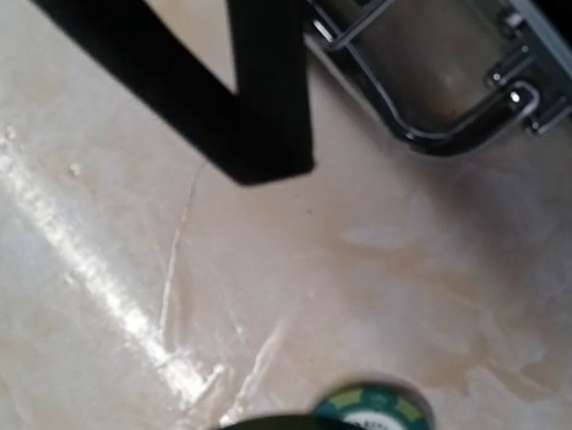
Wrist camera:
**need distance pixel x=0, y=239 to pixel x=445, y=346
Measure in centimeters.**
13.4

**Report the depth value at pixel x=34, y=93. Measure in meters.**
0.168

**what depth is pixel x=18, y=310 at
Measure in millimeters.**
178

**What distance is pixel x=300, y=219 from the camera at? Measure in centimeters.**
17.1

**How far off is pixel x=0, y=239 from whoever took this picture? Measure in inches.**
6.9

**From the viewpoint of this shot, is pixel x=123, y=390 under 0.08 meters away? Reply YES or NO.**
NO

